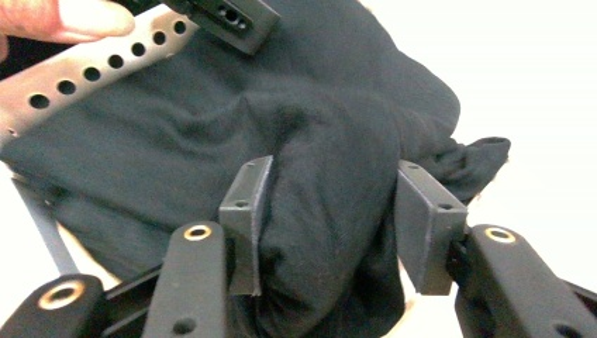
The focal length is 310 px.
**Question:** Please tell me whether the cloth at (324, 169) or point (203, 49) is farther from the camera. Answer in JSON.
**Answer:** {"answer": "point (203, 49)"}

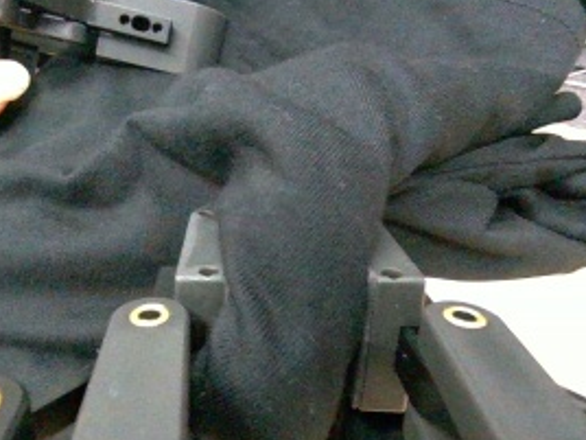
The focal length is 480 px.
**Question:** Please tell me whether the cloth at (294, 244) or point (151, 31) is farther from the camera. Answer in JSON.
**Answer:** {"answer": "point (151, 31)"}

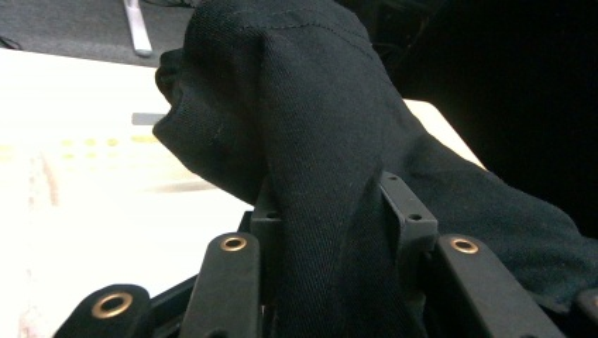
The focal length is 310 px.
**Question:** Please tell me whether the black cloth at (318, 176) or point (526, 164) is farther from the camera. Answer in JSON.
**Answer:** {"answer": "point (526, 164)"}

